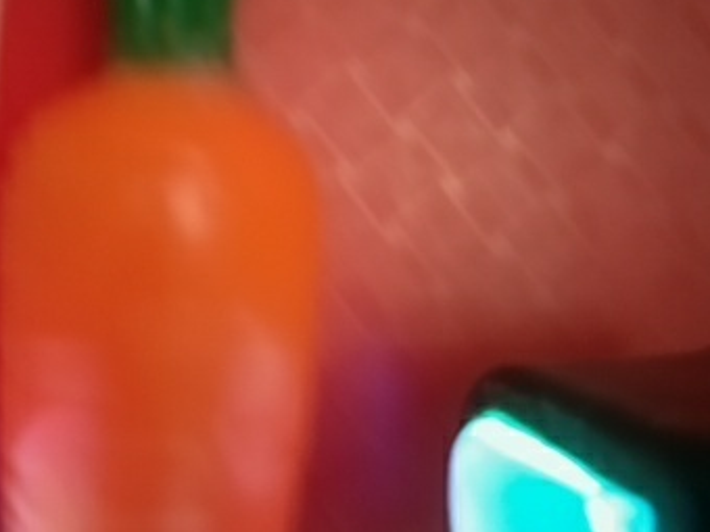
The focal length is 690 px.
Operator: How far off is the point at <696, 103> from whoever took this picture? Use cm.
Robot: Roughly 10.5 cm from the viewpoint.
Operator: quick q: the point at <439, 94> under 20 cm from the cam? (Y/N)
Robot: Y.
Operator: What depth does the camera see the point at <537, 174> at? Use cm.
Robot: It's roughly 10.1 cm from the lens.
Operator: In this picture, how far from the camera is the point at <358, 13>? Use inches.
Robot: The camera is 3.7 in from the point at <358, 13>.
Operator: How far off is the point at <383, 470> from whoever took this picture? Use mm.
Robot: Approximately 100 mm.
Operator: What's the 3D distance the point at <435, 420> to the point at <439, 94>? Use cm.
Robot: About 4.5 cm.
